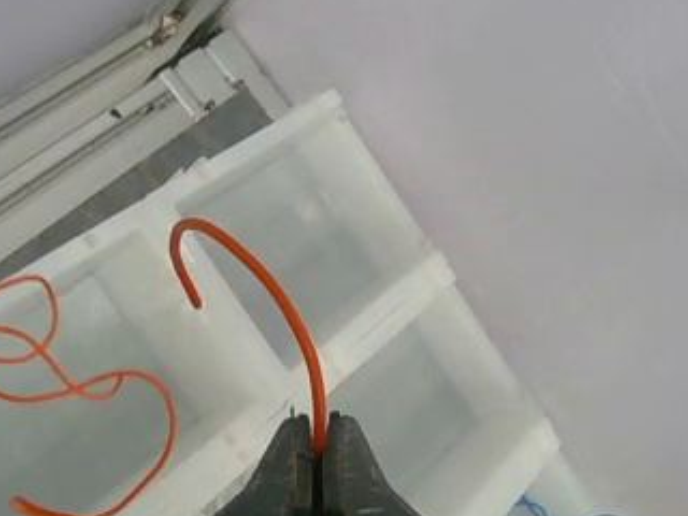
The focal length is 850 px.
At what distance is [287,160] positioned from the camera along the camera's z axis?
0.550 metres

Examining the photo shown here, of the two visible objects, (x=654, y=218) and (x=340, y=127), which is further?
(x=340, y=127)

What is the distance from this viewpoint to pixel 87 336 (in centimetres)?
44.3

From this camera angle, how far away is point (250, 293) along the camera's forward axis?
0.506 metres

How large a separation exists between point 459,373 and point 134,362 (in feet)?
0.725

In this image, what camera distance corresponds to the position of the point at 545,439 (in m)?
0.502

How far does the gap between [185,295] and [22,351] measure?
9.4 centimetres

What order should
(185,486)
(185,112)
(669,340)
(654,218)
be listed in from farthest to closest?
(185,112)
(669,340)
(654,218)
(185,486)

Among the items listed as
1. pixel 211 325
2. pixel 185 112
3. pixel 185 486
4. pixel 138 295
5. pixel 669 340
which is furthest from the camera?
pixel 185 112

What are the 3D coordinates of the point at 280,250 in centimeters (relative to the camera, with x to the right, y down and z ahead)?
(-4.0, -0.4, 52.8)

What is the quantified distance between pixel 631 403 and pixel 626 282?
3.92 inches

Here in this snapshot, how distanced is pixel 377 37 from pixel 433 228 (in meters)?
0.133

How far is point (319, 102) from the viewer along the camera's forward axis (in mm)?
487

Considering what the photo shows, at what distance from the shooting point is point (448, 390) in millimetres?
567

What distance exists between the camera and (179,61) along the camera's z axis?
22.40 inches

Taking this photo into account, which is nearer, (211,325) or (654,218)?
(211,325)

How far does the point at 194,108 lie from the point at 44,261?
0.682 ft

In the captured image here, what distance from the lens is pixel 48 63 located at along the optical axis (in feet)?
1.620

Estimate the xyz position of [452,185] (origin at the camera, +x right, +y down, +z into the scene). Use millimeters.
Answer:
(69, -45, 545)

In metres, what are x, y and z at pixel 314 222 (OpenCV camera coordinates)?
(-0.019, -0.022, 0.549)

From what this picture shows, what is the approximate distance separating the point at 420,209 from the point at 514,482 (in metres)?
0.194

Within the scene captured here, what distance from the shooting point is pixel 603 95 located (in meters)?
0.449
